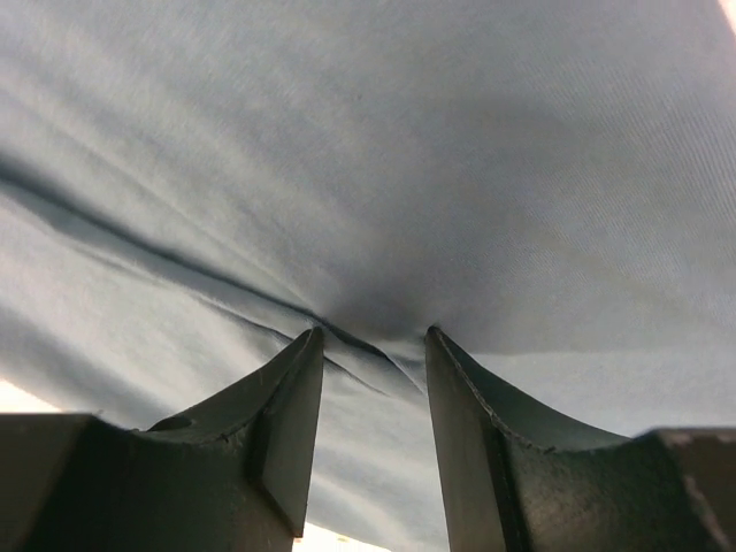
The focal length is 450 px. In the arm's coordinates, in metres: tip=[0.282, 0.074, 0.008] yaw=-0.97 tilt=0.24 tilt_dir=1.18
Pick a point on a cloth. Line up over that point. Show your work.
Cloth: at (238, 175)
Spot straight below the gripper: (373, 337)
Offset right in the picture ≈ -0.034 m
Offset up in the picture ≈ 0.057 m
Picture right, in the arm's axes = (cos(yaw), sin(yaw)) = (cos(-0.97), sin(-0.97)) = (0.565, -0.825)
Picture up, in the arm's axes = (-sin(yaw), cos(yaw)) = (0.825, 0.565)
Move = offset right · picture right + offset up · picture up = -0.034 · (0.565, -0.825) + 0.057 · (0.825, 0.565) = (0.028, 0.060) m
Goal = tip + move = (0.282, 0.074) + (0.028, 0.060) = (0.310, 0.134) m
Distance to move = √(0.028² + 0.060²) = 0.066 m
Already lined up (within 0.02 m)? 0.066 ≥ 0.02, so no
